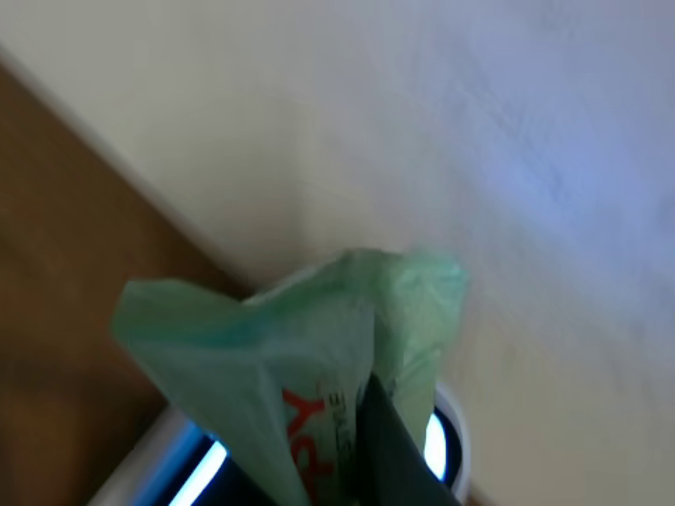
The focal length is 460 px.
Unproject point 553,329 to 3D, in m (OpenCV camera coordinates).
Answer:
(0.082, 0.029, 0.178)

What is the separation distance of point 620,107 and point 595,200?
0.029 m

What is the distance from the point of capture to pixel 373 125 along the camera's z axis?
15.4 centimetres

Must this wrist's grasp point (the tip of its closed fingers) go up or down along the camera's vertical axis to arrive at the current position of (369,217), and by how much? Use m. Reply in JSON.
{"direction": "up", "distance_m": 0.048}

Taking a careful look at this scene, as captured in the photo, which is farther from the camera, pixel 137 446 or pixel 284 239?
pixel 284 239

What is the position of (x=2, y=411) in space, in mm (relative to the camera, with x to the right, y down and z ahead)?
(-107, 51, 138)

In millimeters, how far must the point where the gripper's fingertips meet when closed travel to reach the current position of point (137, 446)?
95

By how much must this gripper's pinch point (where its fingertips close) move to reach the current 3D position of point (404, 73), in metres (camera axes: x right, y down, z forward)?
(0.026, -0.089, 0.046)

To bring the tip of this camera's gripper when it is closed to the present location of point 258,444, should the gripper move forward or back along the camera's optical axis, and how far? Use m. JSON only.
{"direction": "back", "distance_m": 0.030}

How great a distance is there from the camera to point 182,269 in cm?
20.4

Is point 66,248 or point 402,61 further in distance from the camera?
point 66,248

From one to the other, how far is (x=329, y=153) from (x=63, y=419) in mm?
130

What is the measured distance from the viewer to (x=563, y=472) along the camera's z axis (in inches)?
8.90

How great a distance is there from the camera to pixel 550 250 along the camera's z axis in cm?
16.0

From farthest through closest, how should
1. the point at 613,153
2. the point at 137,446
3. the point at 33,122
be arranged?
the point at 33,122 > the point at 137,446 > the point at 613,153

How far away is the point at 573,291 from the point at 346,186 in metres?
0.089

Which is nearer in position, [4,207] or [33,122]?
[4,207]

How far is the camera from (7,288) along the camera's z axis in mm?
154

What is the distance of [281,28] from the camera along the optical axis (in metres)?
0.145

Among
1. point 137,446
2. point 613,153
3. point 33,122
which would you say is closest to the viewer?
point 613,153

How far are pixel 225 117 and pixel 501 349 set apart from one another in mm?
145

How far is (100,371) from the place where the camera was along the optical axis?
16.3cm

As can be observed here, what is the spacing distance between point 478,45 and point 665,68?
0.046 metres

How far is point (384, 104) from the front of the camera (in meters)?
0.149

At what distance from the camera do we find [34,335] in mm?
154

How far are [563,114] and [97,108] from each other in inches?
7.04

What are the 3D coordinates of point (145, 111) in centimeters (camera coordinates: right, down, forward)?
(-7.9, -5.8, 18.2)
